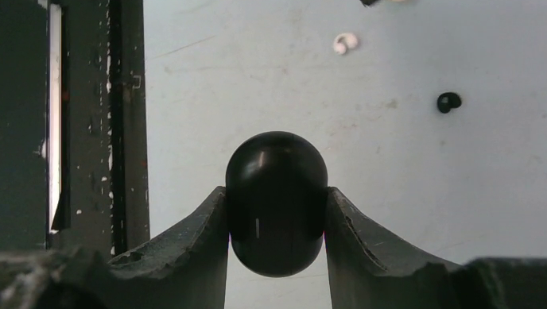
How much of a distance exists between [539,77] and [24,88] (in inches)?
22.57

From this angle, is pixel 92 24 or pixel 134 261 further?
pixel 92 24

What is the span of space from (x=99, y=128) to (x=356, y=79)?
0.276 metres

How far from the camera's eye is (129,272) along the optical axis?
6.2 centimetres

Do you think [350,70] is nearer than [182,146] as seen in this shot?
No

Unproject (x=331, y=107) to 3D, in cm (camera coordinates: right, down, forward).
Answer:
(6.3, -5.1, 37.3)

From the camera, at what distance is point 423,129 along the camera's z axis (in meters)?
0.380

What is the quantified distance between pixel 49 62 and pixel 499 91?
0.497m

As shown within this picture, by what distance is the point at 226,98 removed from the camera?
0.364 metres

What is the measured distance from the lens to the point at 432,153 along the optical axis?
377 millimetres

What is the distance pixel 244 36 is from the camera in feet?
1.232

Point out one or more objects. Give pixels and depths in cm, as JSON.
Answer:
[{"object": "black charging case", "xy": [277, 201], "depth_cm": 12.5}]

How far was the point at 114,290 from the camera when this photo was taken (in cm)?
4.6

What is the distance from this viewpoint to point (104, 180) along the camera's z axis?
0.340 m

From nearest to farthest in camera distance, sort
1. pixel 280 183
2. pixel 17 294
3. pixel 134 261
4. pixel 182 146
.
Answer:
pixel 17 294 < pixel 134 261 < pixel 280 183 < pixel 182 146

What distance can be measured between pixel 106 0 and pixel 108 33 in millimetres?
38

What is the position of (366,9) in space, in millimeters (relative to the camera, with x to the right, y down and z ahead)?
(109, -169, 393)

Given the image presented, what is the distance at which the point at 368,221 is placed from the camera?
0.102m
